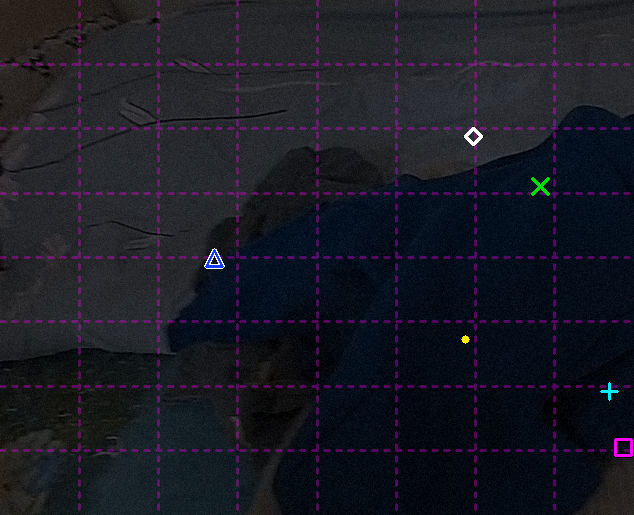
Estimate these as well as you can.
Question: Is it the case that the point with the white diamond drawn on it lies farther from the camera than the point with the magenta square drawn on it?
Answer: yes

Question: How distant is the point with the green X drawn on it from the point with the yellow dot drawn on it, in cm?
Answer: approx. 13.4 cm

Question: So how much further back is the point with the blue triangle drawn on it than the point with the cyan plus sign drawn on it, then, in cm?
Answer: approx. 27.7 cm

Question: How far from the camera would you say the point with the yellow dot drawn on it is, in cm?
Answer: approx. 28.9 cm

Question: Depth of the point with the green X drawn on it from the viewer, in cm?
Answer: approx. 35.9 cm

